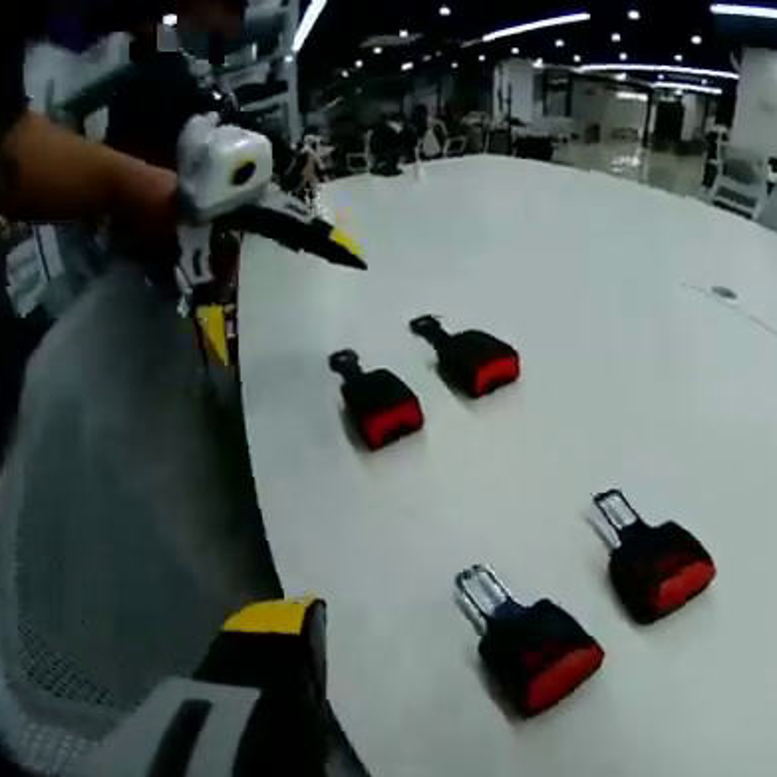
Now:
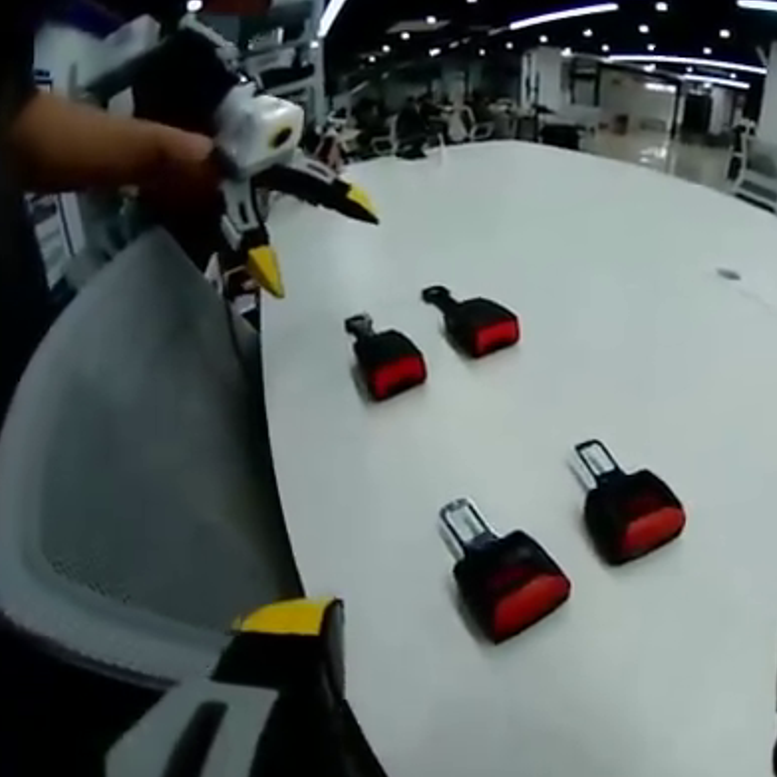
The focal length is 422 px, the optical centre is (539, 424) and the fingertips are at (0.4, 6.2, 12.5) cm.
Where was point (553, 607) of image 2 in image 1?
[586, 677]
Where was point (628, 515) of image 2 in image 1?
[659, 574]
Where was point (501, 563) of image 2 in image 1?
[530, 636]
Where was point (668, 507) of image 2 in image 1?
[699, 562]
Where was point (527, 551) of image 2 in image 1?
[556, 621]
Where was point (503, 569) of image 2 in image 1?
[533, 643]
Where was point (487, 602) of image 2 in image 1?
[518, 678]
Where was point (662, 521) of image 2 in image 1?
[694, 577]
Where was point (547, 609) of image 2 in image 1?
[580, 679]
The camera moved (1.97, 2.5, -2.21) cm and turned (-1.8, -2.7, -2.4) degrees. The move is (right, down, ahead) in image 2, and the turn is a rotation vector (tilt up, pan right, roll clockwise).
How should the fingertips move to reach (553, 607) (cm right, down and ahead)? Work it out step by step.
Match in image 1: (586, 677)
Lens distortion: too large to triangulate
Depth by eye ≈ 20.6 cm
Right of the camera ≈ 0.8 cm
Down from the camera ≈ 9.5 cm
From the fingertips = (right, down, depth) − fingertips = (0.8, 9.5, 20.6) − (0.4, 6.2, 12.5) = (0.4, 3.3, 8.1) cm
Between the fingers? no
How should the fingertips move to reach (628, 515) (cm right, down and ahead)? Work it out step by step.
Match in image 1: (659, 574)
Lens distortion: too large to triangulate
Depth by eye ≈ 22.9 cm
Right of the camera ≈ 5.0 cm
Down from the camera ≈ 5.1 cm
From the fingertips = (right, down, depth) − fingertips = (5.0, 5.1, 22.9) − (0.4, 6.2, 12.5) = (4.6, -1.1, 10.4) cm
Between the fingers? no
